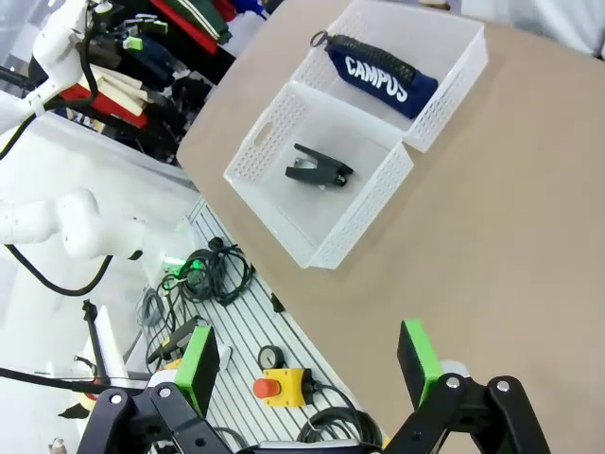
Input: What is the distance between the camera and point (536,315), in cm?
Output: 31.5
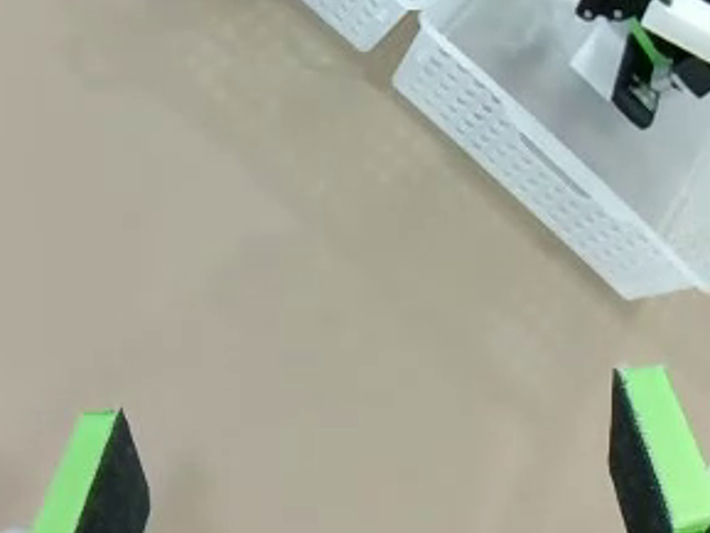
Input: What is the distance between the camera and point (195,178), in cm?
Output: 45.1
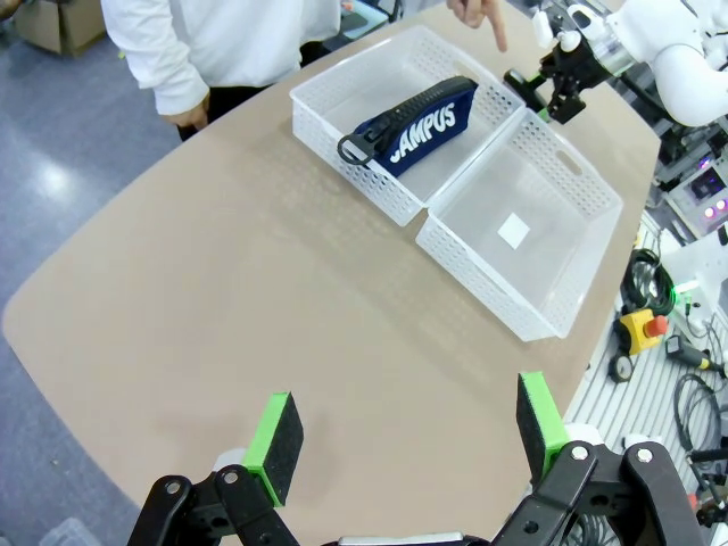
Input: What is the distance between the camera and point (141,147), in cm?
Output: 143.6
